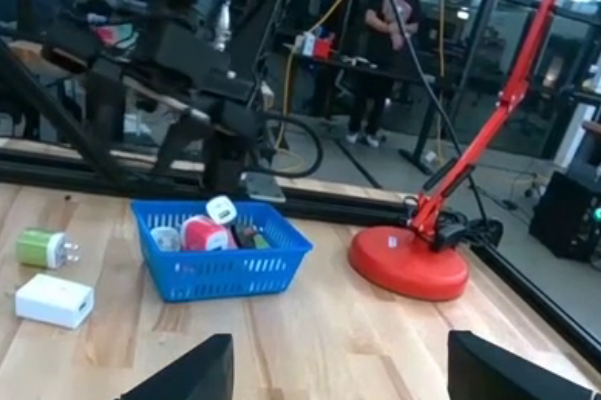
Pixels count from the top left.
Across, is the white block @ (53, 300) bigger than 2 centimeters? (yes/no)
Yes

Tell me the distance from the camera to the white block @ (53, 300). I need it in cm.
About 38.7 centimeters

